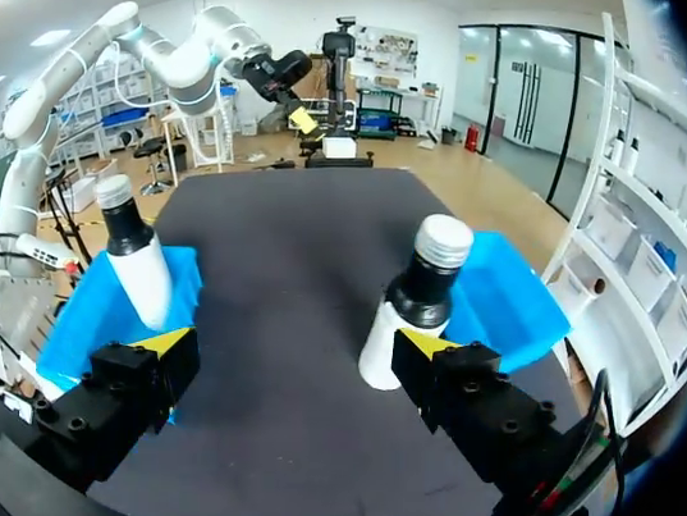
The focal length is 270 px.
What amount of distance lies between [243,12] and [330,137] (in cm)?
276.7

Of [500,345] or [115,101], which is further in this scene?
[115,101]

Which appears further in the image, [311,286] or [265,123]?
[265,123]

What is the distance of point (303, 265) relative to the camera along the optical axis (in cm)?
43.1

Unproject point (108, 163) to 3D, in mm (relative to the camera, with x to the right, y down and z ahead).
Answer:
(-2598, -1030, 2026)

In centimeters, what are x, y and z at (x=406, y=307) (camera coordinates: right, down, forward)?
(4.9, 3.9, 20.6)

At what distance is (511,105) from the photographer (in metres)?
3.00

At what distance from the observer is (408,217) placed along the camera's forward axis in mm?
580

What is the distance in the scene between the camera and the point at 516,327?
0.35m

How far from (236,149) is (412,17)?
3711 millimetres

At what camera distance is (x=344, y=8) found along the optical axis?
284.5cm

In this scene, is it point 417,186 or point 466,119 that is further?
point 466,119

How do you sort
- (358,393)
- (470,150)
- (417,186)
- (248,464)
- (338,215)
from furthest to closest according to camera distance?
(470,150) > (417,186) > (338,215) > (358,393) > (248,464)

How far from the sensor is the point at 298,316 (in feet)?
1.16

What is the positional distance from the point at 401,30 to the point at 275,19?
80.56 inches

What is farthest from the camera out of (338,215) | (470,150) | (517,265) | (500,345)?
(470,150)

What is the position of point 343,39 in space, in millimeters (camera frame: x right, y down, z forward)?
(75, -1965, 1863)

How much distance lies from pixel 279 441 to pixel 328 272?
26.3cm

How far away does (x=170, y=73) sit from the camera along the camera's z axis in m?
0.34

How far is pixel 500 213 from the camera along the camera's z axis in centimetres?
235.8

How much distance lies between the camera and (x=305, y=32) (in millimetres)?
3011

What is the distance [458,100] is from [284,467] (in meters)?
5.45

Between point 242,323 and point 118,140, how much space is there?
4.46m
